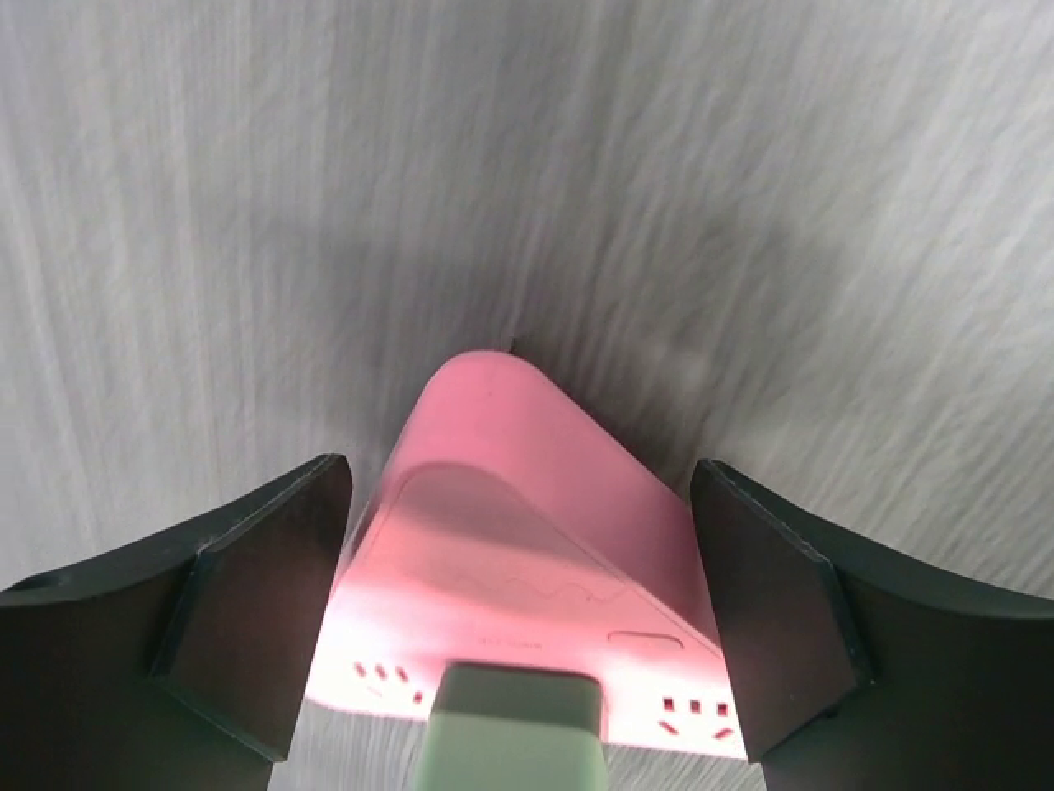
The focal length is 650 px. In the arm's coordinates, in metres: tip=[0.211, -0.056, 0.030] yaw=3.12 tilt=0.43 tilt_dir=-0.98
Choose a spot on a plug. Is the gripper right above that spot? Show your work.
Plug: at (503, 725)
Going straight down, the gripper lands at: (517, 472)
Offset right in the image ≈ 0.006 m (as if seen from straight overhead; perspective puts the point's pixel left of the landing spot)
Offset up in the image ≈ -0.048 m
Image right, in the arm's axes = (cos(yaw), sin(yaw)) = (cos(3.12), sin(3.12)) = (-1.000, 0.022)
Image up, in the arm's axes = (-sin(yaw), cos(yaw)) = (-0.022, -1.000)
Move = offset right × image right + offset up × image up = 0.006 × (-1.000, 0.022) + (-0.048) × (-0.022, -1.000) = (-0.005, 0.048) m
Goal = tip + move = (0.211, -0.056) + (-0.005, 0.048) = (0.206, -0.008) m
Length of the move = √((-0.005)² + 0.048²) = 0.048 m
Lined up (within 0.02 m)? 0.048 ≥ 0.02, so no
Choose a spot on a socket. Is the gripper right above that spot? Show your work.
Socket: at (527, 478)
Going straight down, the gripper lands at: (517, 472)
Offset right in the image ≈ 0.009 m
Offset up in the image ≈ 0.016 m
Image right, in the arm's axes = (cos(yaw), sin(yaw)) = (cos(3.12), sin(3.12)) = (-1.000, 0.022)
Image up, in the arm's axes = (-sin(yaw), cos(yaw)) = (-0.022, -1.000)
Move = offset right × image right + offset up × image up = 0.009 × (-1.000, 0.022) + 0.016 × (-0.022, -1.000) = (-0.009, -0.016) m
Goal = tip + move = (0.211, -0.056) + (-0.009, -0.016) = (0.202, -0.072) m
Length of the move = √((-0.009)² + (-0.016)²) = 0.018 m
Lined up (within 0.02 m)? 0.018 < 0.02, so yes
